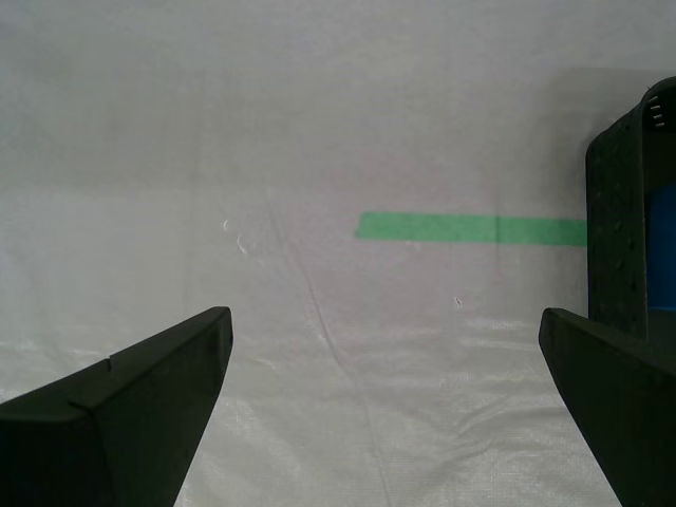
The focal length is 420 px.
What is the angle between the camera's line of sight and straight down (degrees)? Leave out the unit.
7
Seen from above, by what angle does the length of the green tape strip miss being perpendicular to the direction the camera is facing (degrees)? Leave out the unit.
2
